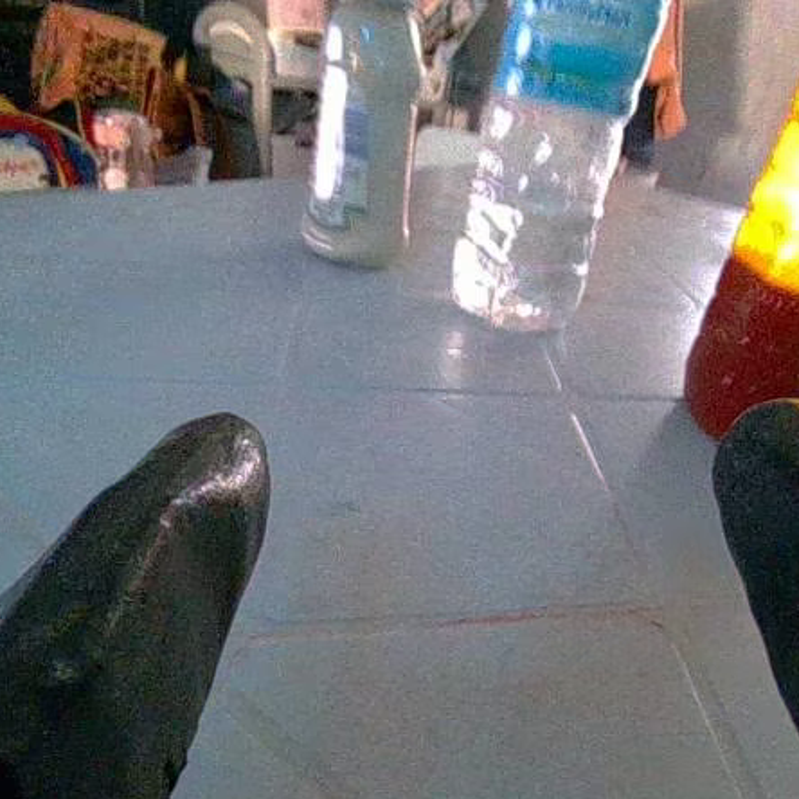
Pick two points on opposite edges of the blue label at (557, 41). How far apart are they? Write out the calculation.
Real size ≈ 5.6 cm
Edge pixels: (505, 32), (650, 59)
Size in pixels = sqrt((650 - 505)^2 + (59 - 32)^2) = 147 px
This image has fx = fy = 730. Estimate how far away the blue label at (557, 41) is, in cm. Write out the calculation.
Distance = focal length * real size / size in pixels = 730 * 5.6 / 147 = 27.8 cm
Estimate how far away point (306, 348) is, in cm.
28.1
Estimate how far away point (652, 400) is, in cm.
29.1
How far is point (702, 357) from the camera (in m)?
0.275
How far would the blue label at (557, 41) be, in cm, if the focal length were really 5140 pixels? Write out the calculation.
Distance = focal length * real size / size in pixels = 5140 * 5.6 / 147 = 195.8 cm
